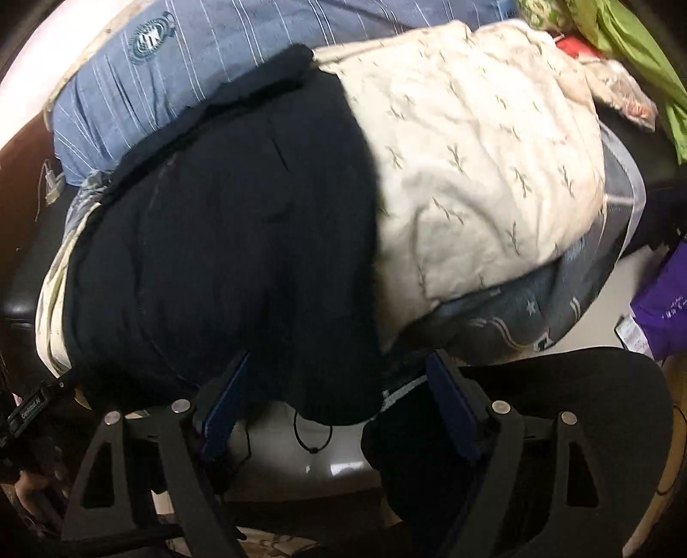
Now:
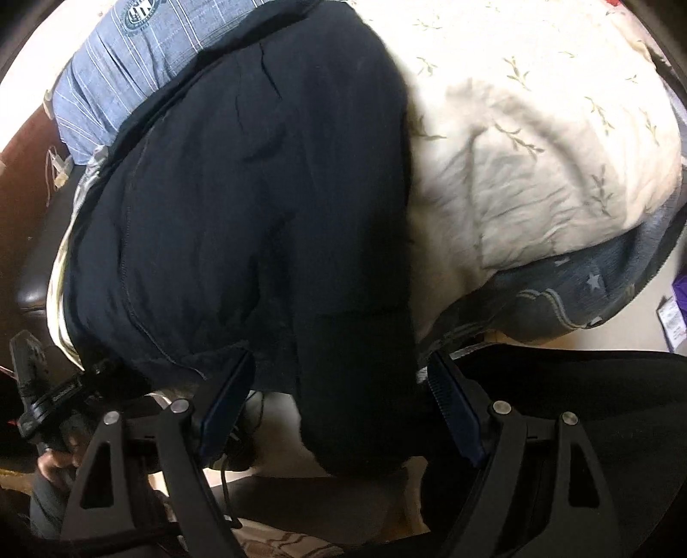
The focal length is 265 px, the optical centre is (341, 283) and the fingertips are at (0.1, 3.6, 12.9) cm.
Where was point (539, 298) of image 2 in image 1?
[487, 325]
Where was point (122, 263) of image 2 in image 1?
[140, 286]
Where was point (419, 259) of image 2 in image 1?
[380, 292]
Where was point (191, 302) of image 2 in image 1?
[209, 322]
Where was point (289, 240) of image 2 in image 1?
[293, 279]
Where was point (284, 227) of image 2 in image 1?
[287, 269]
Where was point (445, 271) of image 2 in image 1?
[399, 301]
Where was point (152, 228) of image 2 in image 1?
[173, 260]
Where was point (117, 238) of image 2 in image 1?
[134, 264]
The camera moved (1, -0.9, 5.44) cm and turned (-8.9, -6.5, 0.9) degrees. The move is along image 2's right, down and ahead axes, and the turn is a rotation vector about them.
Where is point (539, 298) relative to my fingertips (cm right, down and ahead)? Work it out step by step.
Match in image 1: (487, 325)
Lens distortion: too large to triangulate
Depth ≈ 19.9 cm
Right of the camera ≈ 18.8 cm
Down from the camera ≈ 1.4 cm
From the fingertips = (right, down, depth) − fingertips = (18.8, 1.4, 19.9) − (0.1, 3.6, 12.9) = (18.7, -2.2, 7.0) cm
If I closed now, would that point be between the fingertips? no
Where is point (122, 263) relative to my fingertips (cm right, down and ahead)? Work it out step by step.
Match in image 1: (140, 286)
Lens distortion: too large to triangulate
Depth ≈ 16.0 cm
Right of the camera ≈ -17.9 cm
Down from the camera ≈ -1.6 cm
From the fingertips = (right, down, depth) − fingertips = (-17.9, -1.6, 16.0) − (0.1, 3.6, 12.9) = (-18.0, -5.2, 3.1) cm
If I closed now, would that point be between the fingertips? no
